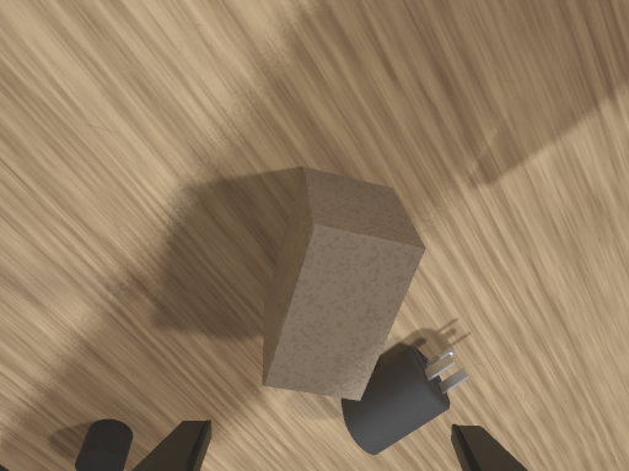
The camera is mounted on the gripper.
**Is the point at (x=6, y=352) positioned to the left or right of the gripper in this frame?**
Left.

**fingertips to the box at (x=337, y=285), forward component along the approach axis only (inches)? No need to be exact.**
Around 2 inches.

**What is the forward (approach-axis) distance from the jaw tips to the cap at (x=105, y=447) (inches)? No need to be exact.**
Around 4 inches.

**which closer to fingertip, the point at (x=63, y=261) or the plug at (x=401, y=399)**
The plug at (x=401, y=399).

